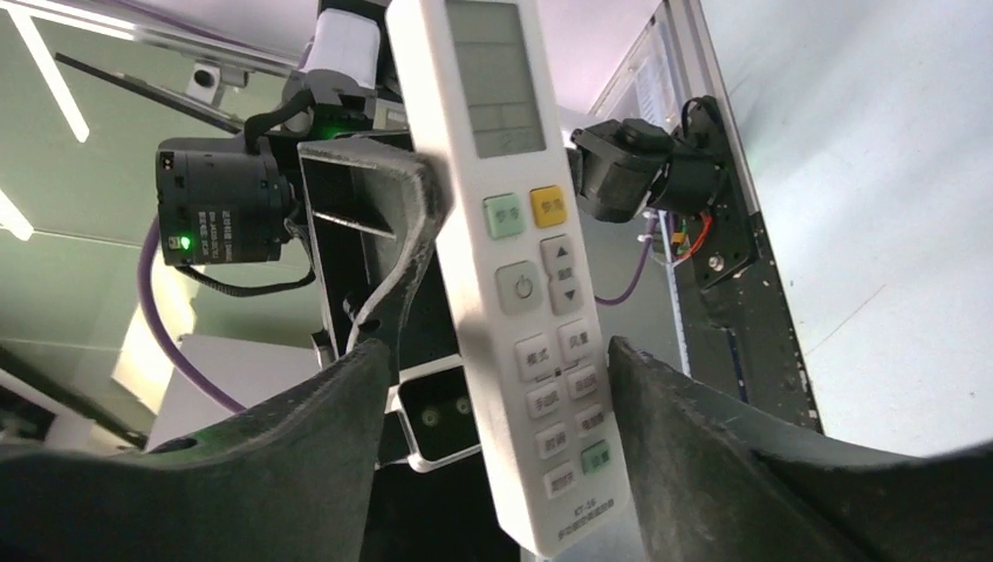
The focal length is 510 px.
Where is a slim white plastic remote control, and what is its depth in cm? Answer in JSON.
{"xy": [466, 41], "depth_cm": 11.9}
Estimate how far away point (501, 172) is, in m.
0.121
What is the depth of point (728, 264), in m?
0.452
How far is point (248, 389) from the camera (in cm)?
183.9
